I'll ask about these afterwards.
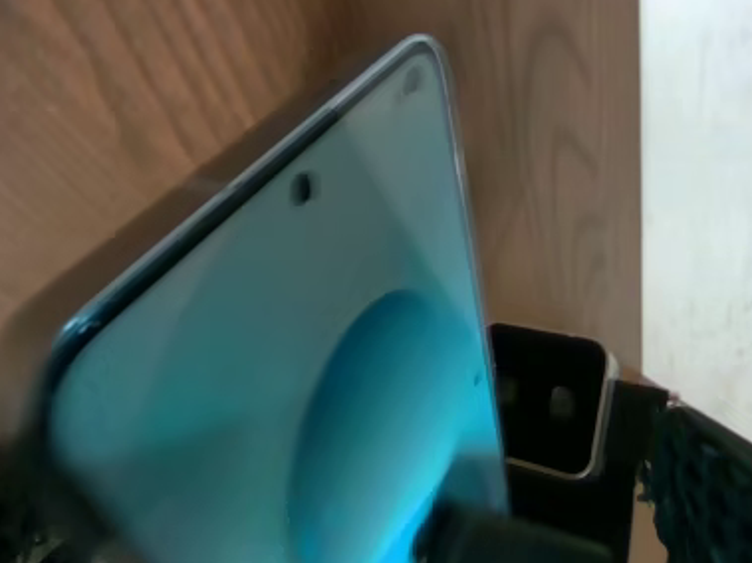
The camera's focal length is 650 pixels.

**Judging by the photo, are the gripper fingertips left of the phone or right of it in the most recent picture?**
left

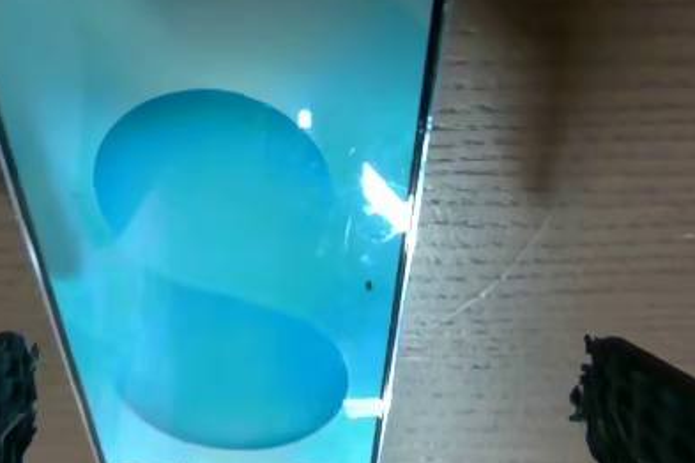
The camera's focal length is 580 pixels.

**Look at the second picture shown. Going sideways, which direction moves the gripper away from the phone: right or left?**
right

